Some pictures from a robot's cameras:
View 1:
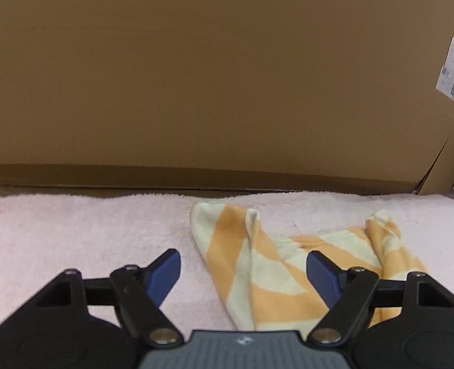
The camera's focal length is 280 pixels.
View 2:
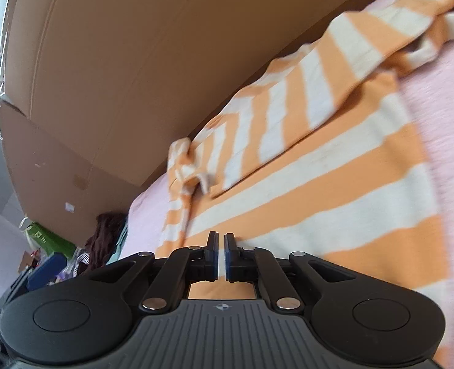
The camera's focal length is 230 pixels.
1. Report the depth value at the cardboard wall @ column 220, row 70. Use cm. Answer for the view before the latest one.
23.5 centimetres
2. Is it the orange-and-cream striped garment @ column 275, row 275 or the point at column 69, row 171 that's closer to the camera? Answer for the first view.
the orange-and-cream striped garment @ column 275, row 275
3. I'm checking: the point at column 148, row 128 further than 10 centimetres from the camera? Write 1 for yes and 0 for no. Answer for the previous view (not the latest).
1
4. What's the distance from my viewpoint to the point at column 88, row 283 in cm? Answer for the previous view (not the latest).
8.5 centimetres
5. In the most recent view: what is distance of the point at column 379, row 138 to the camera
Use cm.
10.9 centimetres
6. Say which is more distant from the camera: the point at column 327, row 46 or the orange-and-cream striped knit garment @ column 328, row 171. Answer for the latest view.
the point at column 327, row 46
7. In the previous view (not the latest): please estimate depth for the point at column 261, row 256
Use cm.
19.2 centimetres
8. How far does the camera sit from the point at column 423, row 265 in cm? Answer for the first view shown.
23.6 centimetres
